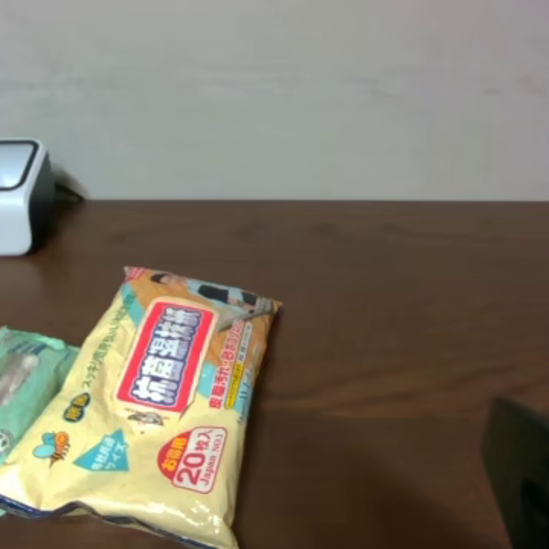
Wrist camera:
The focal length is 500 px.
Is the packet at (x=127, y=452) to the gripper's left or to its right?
Looks like left.
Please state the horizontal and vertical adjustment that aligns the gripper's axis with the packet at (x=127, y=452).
It's 5.0 centimetres left and 12.5 centimetres down.
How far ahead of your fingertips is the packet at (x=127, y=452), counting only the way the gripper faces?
Something like 12.8 centimetres.
